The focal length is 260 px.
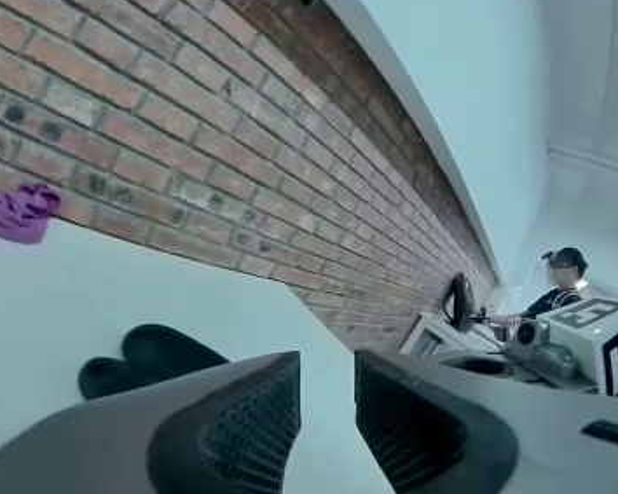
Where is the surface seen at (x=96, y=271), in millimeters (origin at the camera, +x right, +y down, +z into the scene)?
(-345, 45, 370)

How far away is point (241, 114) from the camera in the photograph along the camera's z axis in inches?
20.94

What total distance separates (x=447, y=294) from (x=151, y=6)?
2.290 meters

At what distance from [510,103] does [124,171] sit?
1634 millimetres

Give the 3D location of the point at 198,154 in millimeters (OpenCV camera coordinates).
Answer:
(-237, -193, 518)

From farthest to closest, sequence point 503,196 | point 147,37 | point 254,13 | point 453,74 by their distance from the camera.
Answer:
point 503,196 > point 453,74 > point 254,13 > point 147,37

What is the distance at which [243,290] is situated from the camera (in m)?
0.630

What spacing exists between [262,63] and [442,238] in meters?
1.343

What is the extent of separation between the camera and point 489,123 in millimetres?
952

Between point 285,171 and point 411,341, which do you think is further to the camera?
point 411,341

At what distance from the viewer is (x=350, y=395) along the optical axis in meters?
0.448

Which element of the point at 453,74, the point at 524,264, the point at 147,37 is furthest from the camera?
the point at 524,264

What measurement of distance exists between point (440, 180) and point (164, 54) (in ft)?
3.906

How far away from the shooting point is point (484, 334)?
192.3 centimetres

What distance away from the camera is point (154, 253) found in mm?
537

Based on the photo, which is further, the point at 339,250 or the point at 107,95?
the point at 339,250

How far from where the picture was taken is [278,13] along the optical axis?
45.7 cm

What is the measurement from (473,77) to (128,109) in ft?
3.468

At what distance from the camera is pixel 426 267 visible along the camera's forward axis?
1468mm

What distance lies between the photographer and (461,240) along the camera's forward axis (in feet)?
5.465

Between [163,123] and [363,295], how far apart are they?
0.992 metres

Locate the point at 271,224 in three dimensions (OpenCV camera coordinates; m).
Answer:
(-0.102, -0.061, 0.708)

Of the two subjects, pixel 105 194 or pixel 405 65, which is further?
pixel 405 65
